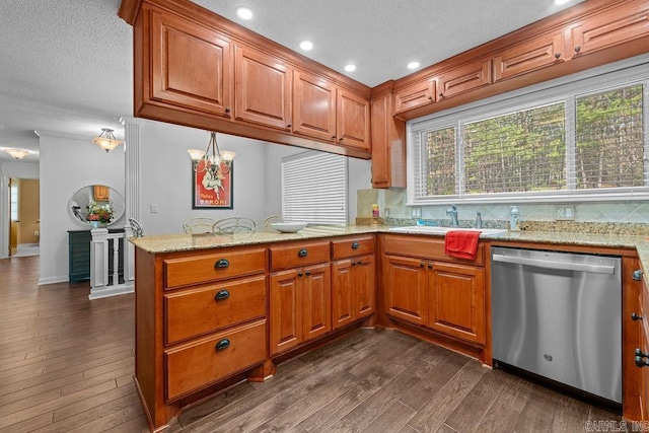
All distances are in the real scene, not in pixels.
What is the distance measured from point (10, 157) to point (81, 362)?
7.53 m

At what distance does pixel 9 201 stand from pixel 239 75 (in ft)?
27.1

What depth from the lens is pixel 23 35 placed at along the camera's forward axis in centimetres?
221

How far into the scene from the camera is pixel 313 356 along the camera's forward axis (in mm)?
2246

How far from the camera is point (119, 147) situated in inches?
216

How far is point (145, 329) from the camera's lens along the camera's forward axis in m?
1.65

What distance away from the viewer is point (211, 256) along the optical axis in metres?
1.66

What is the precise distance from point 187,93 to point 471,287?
2403 millimetres

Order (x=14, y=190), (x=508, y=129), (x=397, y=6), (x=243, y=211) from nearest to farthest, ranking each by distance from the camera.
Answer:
1. (x=397, y=6)
2. (x=508, y=129)
3. (x=243, y=211)
4. (x=14, y=190)

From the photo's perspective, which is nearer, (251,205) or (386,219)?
(386,219)

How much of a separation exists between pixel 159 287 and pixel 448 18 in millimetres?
2556

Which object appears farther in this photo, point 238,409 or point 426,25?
point 426,25

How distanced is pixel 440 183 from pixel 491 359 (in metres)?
1.71

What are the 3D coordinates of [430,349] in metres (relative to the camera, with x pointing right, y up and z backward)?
(0.86, -1.08, -2.34)

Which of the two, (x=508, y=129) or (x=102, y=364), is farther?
(x=508, y=129)

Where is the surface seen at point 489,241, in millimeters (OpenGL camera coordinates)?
(1178, -181, -2057)

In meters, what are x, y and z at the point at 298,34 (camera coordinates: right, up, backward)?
(-0.20, 1.40, -2.21)

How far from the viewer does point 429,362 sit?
7.00 feet

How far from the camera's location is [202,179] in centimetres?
475

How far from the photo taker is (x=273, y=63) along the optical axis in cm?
232

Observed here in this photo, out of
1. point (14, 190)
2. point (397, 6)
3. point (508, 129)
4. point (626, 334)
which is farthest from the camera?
point (14, 190)

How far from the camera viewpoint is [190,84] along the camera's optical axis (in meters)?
1.89

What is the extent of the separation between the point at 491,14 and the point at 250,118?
73.1 inches
